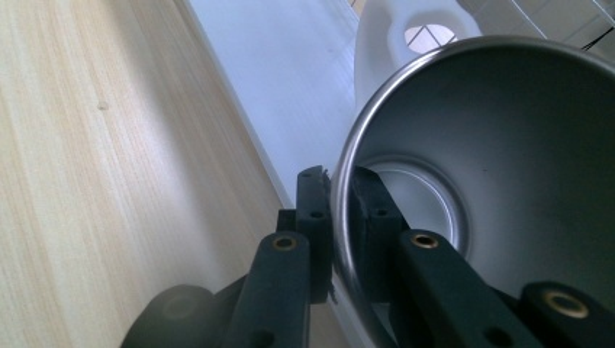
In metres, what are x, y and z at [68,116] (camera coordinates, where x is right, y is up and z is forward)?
(-0.134, 0.032, 0.176)

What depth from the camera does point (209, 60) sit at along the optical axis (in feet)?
0.754

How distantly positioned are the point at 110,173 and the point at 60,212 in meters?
0.029

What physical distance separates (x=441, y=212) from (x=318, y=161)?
0.080 meters

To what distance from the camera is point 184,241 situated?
0.169 m

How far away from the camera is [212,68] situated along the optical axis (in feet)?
0.746

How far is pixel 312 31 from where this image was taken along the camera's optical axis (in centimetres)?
26.5

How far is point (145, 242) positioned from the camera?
16.1 cm

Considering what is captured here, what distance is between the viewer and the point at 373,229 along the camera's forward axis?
76 mm

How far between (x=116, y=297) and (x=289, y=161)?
0.375ft

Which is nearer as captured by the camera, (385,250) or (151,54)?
(385,250)

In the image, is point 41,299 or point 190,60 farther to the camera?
point 190,60

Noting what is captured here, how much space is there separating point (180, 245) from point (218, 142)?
69 mm

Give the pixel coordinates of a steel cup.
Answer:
[501,196]

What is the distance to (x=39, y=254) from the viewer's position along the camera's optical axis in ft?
0.472

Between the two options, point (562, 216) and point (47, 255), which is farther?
point (47, 255)

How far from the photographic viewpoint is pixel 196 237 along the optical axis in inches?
6.76

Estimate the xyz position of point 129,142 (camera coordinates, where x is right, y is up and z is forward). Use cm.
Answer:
(-10.3, 1.8, 18.2)
